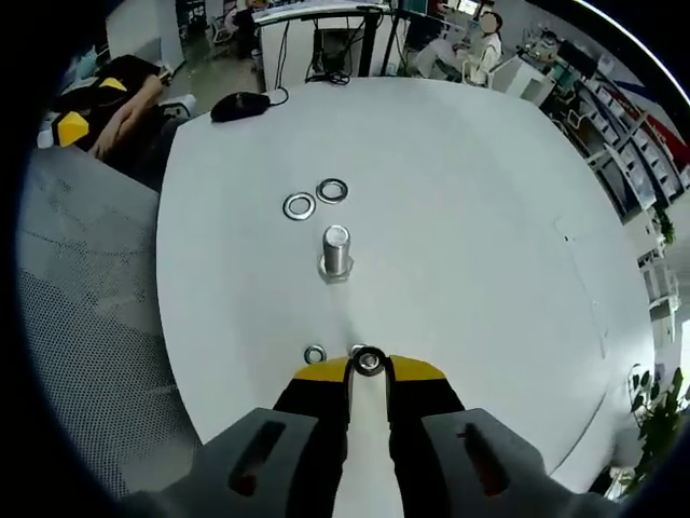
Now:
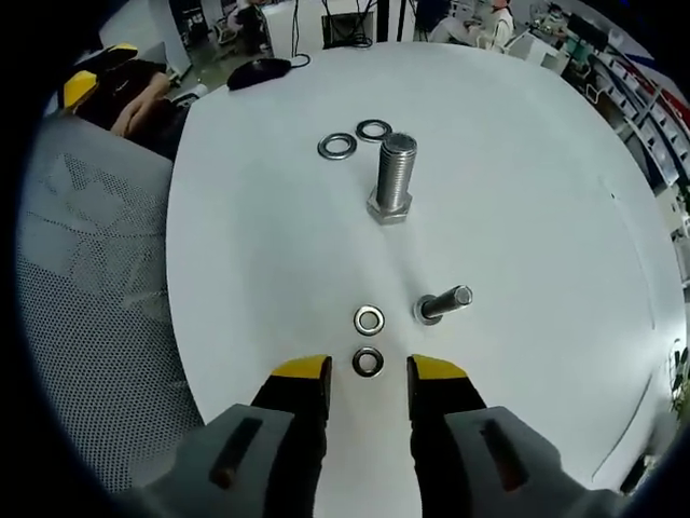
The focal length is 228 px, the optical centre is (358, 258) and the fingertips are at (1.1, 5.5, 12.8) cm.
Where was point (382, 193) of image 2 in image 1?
[328, 261]
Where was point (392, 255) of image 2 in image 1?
[336, 308]
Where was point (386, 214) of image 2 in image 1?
[332, 276]
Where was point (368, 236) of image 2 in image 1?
[317, 292]
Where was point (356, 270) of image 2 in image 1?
[307, 318]
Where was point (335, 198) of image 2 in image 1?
[293, 256]
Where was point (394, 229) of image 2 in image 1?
[338, 287]
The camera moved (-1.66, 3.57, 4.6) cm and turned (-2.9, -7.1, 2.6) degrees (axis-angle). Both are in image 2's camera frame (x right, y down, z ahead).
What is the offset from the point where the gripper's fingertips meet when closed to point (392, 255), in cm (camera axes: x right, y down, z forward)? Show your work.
Same point in image 1: (336, 308)
Lens distortion: small
With the camera's turn undone = (336, 308) rotated by (2.9, 7.1, -2.6) degrees = (366, 296)
Disparity in y = 296 − 255 = 41 px
Pixels from centre = 296 − 258 = 38 px
Depth = (focal length × move down − pixels from centre × move ahead) / disparity = (228 × 3.57 − 38 × 4.6) / 41 = (813.96 − 174.8) / 41 = 639.16 / 41 = 15.6 cm
Right of the camera = (x − centre x) × depth / focal length = (392 − 358) × 15.6 / 228 = 2.3 cm
Down from the camera = (y − centre y) × depth / focal length = (255 − 258) × 15.6 / 228 = -0.2 cm
From the fingertips = (right, down, depth) − fingertips = (2.3, -0.2, 15.6) − (1.1, 5.5, 12.8) = (1.2, -5.7, 2.8) cm
Between the fingers? no
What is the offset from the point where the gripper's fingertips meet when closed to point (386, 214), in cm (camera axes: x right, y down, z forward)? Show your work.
Same point in image 1: (332, 276)
Lens distortion: small
With the camera's turn undone = (332, 276) rotated by (2.9, 7.1, -2.6) degrees = (361, 265)
Disparity in y = 265 − 214 = 51 px
Pixels from centre = 265 − 258 = 7 px
Depth = (focal length × move down − pixels from centre × move ahead) / disparity = (228 × 3.57 − 7 × 4.6) / 51 = (813.96 − 32.2) / 51 = 781.76 / 51 = 15.3 cm
Right of the camera = (x − centre x) × depth / focal length = (386 − 358) × 15.3 / 228 = 1.9 cm
Down from the camera = (y − centre y) × depth / focal length = (214 − 258) × 15.3 / 228 = -3.0 cm
From the fingertips = (right, down, depth) − fingertips = (1.9, -3.0, 15.3) − (1.1, 5.5, 12.8) = (0.8, -8.5, 2.5) cm
Between the fingers? no
